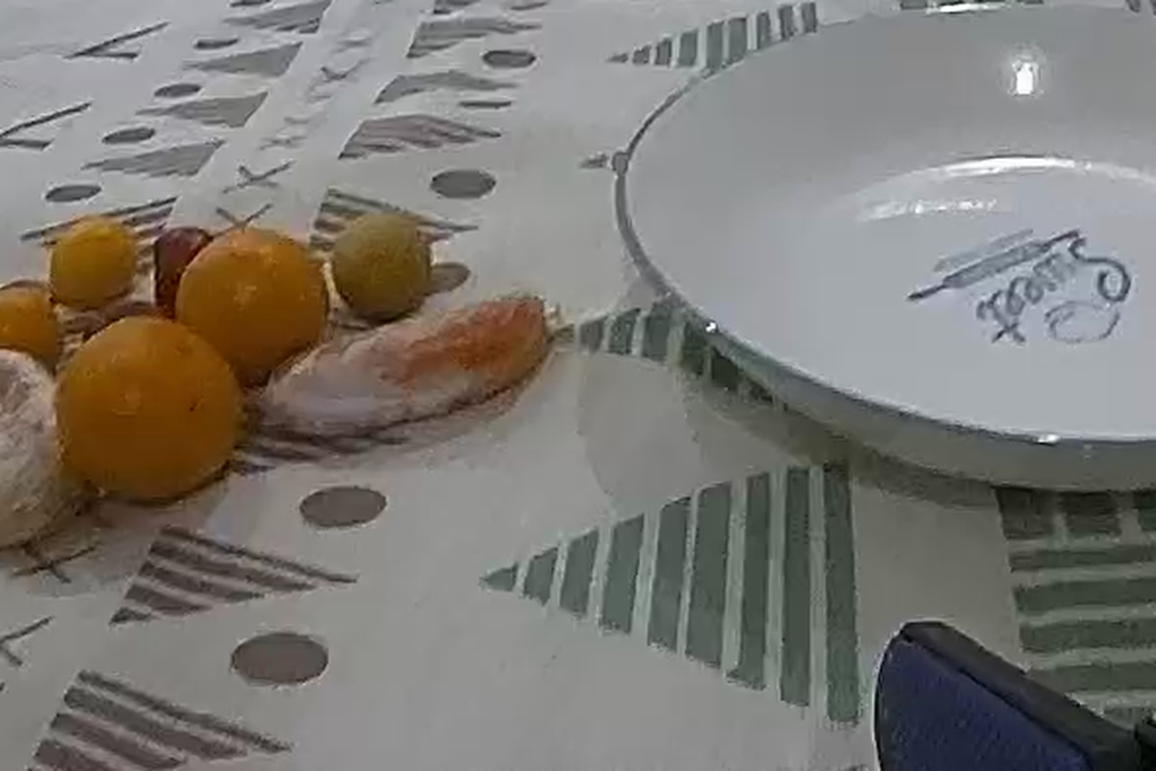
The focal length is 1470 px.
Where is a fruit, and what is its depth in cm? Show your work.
Location: (147, 404)
Edges: (55, 408), (241, 408)
Apparent size = 241 − 55 = 186 px
Real size ≈ 4.2 cm
Distance = focal length × real size / apparent size = 1470 × 4.2 / 186 = 33.2 cm
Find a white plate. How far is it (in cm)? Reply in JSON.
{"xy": [1006, 245], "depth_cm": 34.8}
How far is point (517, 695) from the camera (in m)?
0.256
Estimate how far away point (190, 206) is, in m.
0.435
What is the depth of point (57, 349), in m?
0.378
